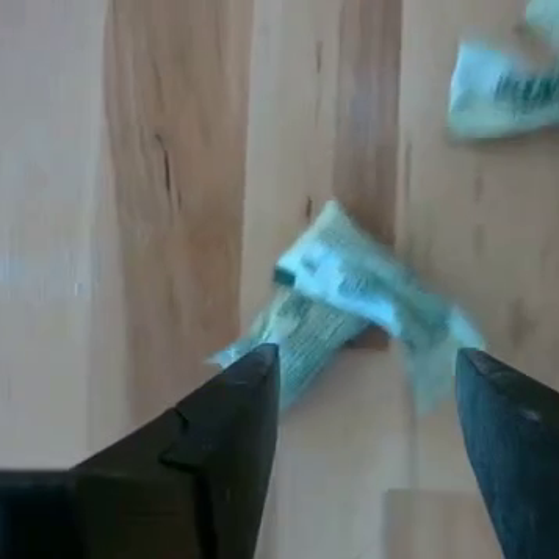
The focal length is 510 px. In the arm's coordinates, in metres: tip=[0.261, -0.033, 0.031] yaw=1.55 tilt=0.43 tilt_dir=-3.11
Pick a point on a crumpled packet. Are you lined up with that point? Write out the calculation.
Crumpled packet: at (349, 298)
Spot straight below the gripper: (367, 363)
Offset right in the picture ≈ -0.005 m
Offset up in the picture ≈ 0.018 m
Picture right, in the arm's axes = (cos(yaw), sin(yaw)) = (cos(1.55), sin(1.55)) = (0.021, 1.000)
Picture up, in the arm's axes = (-sin(yaw), cos(yaw)) = (-1.000, 0.021)
Move = offset right × picture right + offset up × picture up = -0.005 × (0.021, 1.000) + 0.018 × (-1.000, 0.021) = (-0.018, -0.005) m
Goal = tip + move = (0.261, -0.033) + (-0.018, -0.005) = (0.243, -0.038) m
Length of the move = √((-0.018)² + (-0.005)²) = 0.019 m
Lined up (within 0.02 m)? 0.019 < 0.02, so yes
